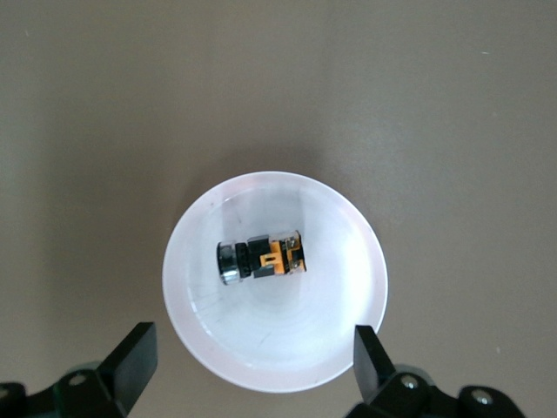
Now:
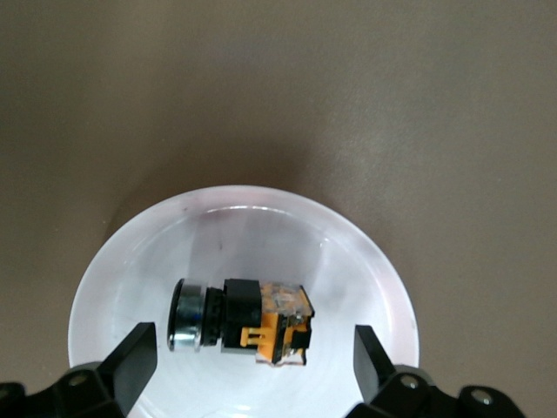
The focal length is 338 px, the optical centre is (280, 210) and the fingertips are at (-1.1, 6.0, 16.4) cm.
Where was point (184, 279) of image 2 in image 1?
[221, 242]
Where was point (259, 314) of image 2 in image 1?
[268, 244]
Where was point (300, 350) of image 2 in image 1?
[301, 262]
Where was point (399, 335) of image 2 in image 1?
[366, 242]
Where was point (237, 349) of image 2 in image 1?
[262, 273]
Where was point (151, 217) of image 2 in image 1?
[192, 214]
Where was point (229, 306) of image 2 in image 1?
[249, 247]
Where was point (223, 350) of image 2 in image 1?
[254, 275]
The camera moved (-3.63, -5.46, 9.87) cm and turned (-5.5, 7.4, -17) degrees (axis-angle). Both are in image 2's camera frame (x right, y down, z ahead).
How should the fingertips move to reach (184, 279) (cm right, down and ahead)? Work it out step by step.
Match in image 1: (221, 242)
Lens distortion: small
Corrected for the turn = (221, 242) rotated by (5.5, -7.4, 17) degrees = (173, 185)
Shift in y = 185 - 279 = -94 px
Pixels from centre = 185 - 210 = -25 px
Depth = (focal length * move down - pixels from centre * move ahead) / shift = (338 * (-5.46) - (-25) * 9.87) / (-94) = (-1845.48 - (-246.75)) / (-94) = -1598.73 / (-94) = 17.0 cm
Right of the camera = (x - centre x) * depth / focal length = (184 - 280) * 17.0 / 338 = -4.8 cm
Down from the camera = (y - centre y) * depth / focal length = (279 - 210) * 17.0 / 338 = 3.5 cm
From the fingertips = (right, down, depth) - fingertips = (-4.8, 3.5, 17.0) - (-1.1, 6.0, 16.4) = (-3.7, -2.5, 0.6) cm
Would closing now pinch that exact spot? no
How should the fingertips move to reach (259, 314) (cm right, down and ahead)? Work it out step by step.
Match in image 1: (268, 244)
Lens distortion: small
Corrected for the turn = (268, 244) rotated by (5.5, -7.4, 17) degrees = (220, 201)
Shift in y = 201 - 314 = -113 px
Pixels from centre = 201 - 210 = -9 px
Depth = (focal length * move down - pixels from centre * move ahead) / shift = (338 * (-5.46) - (-9) * 9.87) / (-113) = (-1845.48 - (-88.83)) / (-113) = -1756.65 / (-113) = 15.5 cm
Right of the camera = (x - centre x) * depth / focal length = (259 - 280) * 15.5 / 338 = -1.0 cm
Down from the camera = (y - centre y) * depth / focal length = (314 - 210) * 15.5 / 338 = 4.8 cm
From the fingertips = (right, down, depth) - fingertips = (-1.0, 4.8, 15.5) - (-1.1, 6.0, 16.4) = (0.1, -1.2, -0.9) cm
Would closing now pinch that exact spot? maybe
